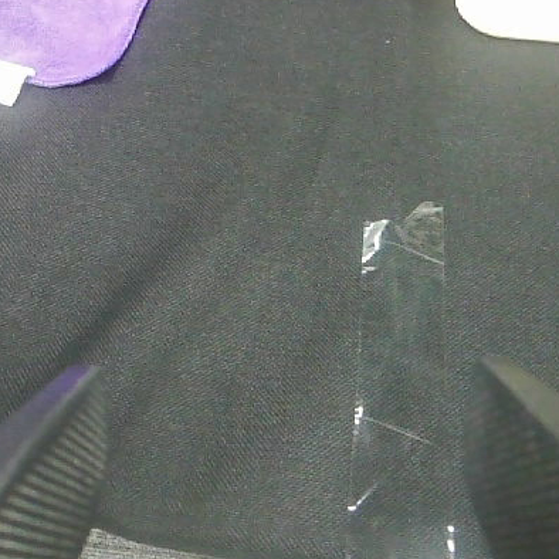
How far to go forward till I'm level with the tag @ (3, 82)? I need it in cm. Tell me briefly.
To be level with the tag @ (3, 82), the gripper must still advance 35.6 cm.
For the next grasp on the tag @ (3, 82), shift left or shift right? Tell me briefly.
Horizontally, the tag @ (3, 82) is offset from the gripper to the left.
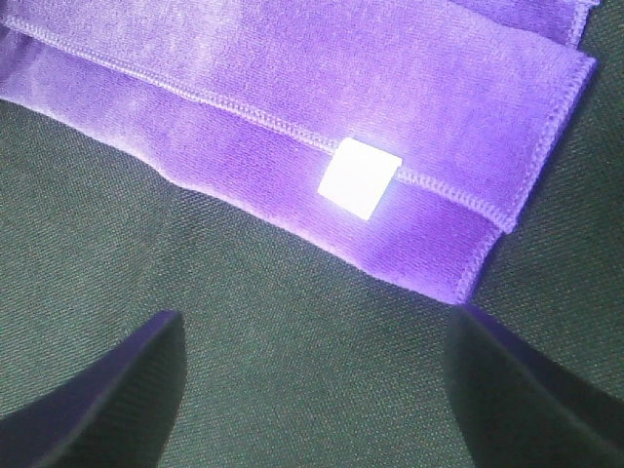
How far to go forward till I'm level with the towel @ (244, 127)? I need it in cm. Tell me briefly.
To be level with the towel @ (244, 127), the gripper must still advance 12.4 cm.
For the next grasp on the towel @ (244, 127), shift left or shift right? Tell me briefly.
Horizontally, the towel @ (244, 127) is offset from the gripper to the left.
